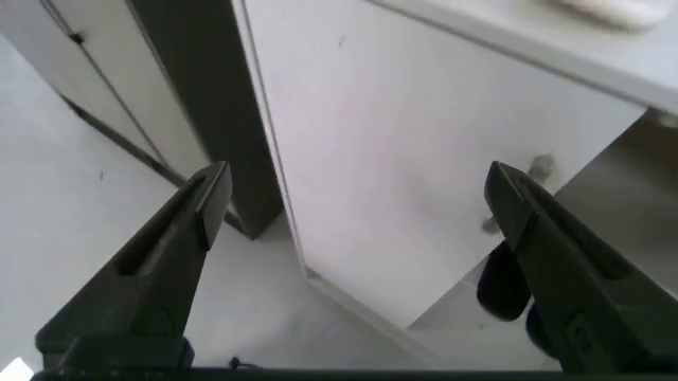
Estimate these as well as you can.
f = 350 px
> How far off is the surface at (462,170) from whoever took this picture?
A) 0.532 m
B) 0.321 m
B)
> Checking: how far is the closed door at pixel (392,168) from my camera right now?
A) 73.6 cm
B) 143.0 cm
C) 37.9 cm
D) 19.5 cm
C)
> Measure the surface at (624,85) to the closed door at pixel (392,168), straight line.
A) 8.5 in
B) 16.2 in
A)
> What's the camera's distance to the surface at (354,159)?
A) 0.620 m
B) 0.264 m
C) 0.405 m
C)
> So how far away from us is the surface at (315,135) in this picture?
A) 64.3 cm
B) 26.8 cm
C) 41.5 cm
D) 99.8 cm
C)
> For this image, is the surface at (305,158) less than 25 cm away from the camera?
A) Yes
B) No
B)
